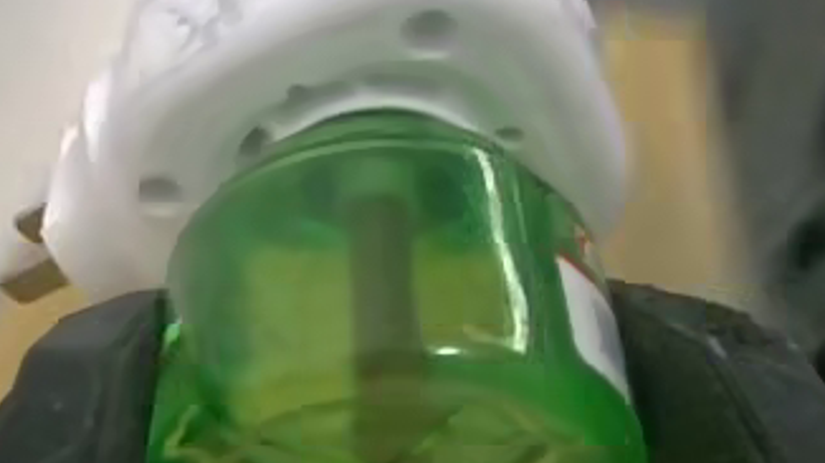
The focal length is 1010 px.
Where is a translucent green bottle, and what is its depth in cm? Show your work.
Pixel: (398, 426)
Edge pixels: (155, 418), (608, 310)
Span in the image = sqrt((608 - 155)^2 + (418 - 310)^2) = 466 px
True span ≈ 3.9 cm
Depth = focal length * true span / span in the image = 1010 * 3.9 / 466 = 8.5 cm
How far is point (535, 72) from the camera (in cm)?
9.5
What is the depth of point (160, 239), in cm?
10.7
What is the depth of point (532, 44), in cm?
9.3
